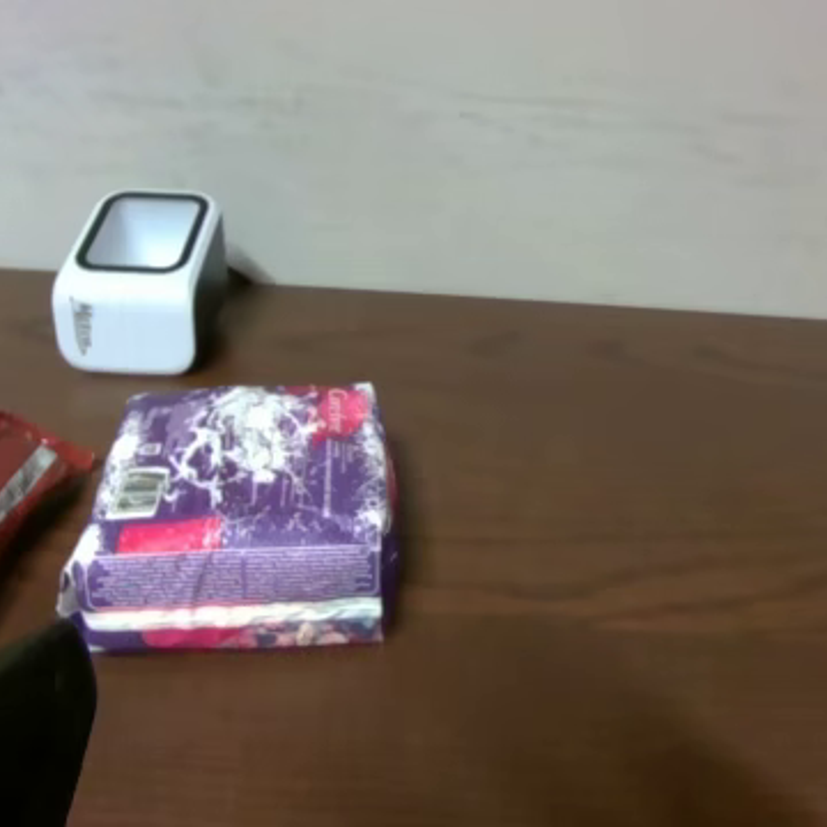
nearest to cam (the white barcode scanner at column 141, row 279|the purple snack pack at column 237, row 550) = The purple snack pack
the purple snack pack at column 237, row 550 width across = 4.4 inches
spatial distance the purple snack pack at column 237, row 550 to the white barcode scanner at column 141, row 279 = 9.9 inches
